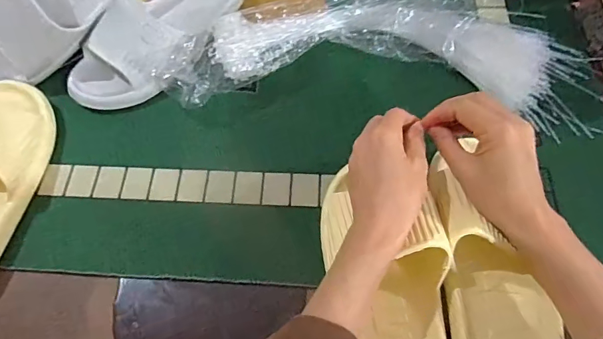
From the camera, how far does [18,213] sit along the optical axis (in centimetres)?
43.1

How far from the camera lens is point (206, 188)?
0.453 m

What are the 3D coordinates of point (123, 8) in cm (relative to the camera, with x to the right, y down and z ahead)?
(-20.8, -18.7, 49.7)

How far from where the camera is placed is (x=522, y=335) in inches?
14.24

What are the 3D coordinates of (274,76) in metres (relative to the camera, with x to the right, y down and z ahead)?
(-0.033, -0.111, 0.512)

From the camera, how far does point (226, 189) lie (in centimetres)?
45.2

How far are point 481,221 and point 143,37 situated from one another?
1.359 ft

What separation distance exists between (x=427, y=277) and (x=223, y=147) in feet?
0.863

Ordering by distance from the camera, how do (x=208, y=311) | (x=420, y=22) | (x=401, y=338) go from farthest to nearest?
(x=420, y=22), (x=208, y=311), (x=401, y=338)

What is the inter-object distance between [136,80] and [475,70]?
39.3cm

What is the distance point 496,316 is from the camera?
371mm

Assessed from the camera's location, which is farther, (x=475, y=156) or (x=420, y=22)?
(x=420, y=22)

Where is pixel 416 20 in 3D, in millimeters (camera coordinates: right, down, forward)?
(136, -175, 512)

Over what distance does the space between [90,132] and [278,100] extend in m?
0.227

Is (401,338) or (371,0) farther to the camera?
(371,0)

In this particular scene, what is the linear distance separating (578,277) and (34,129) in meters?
0.538

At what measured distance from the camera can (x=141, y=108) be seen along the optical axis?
1.692 feet

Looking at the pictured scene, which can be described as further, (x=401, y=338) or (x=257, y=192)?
(x=257, y=192)

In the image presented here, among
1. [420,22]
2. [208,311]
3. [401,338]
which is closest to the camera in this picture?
[401,338]

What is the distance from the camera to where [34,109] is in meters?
0.470

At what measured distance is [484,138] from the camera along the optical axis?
0.353 metres

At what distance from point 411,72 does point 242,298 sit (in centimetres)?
33.1

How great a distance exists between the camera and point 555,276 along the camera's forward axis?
0.329m
